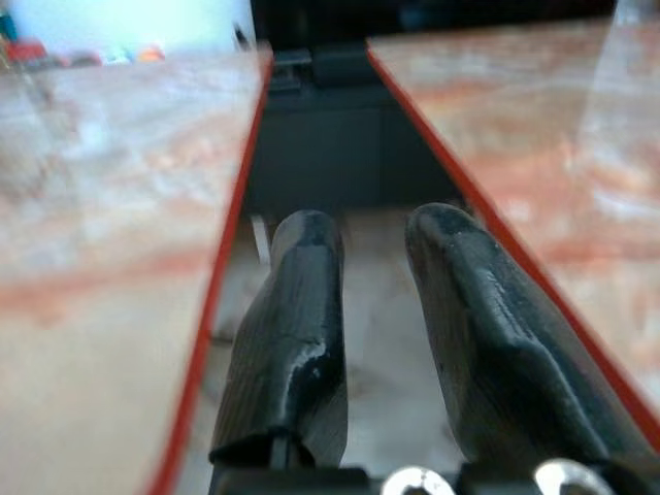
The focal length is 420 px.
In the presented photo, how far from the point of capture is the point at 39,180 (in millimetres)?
369

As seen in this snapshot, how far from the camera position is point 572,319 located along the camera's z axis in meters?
0.20

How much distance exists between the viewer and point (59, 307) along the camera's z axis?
0.725 feet

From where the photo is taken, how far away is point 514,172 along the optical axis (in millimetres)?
332

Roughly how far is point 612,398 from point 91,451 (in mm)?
166

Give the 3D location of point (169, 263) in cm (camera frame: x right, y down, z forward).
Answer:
(-9.6, 1.3, 24.8)

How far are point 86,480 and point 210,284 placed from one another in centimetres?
10.9

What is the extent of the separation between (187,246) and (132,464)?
0.14 meters

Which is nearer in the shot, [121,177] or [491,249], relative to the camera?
[491,249]

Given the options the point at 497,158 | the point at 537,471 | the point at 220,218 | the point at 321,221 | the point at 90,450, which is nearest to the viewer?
the point at 537,471

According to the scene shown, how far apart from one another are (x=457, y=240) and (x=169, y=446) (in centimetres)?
13.9

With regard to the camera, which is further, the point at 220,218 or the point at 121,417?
the point at 220,218

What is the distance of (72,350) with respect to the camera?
0.20m

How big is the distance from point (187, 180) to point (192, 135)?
4.84 inches

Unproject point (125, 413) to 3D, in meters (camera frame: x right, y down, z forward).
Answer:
(-0.081, 0.068, 0.164)

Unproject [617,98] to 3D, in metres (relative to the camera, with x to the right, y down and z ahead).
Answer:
(0.335, -0.167, 0.475)

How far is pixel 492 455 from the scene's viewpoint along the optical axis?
0.08 m

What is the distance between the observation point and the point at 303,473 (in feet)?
0.18

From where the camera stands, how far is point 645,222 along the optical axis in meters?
0.26

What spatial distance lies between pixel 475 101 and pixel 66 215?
453mm

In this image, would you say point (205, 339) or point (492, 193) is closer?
point (205, 339)

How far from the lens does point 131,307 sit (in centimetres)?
21.7

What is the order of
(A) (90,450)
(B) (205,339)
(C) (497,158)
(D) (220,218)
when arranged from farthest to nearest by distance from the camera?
(C) (497,158)
(D) (220,218)
(B) (205,339)
(A) (90,450)
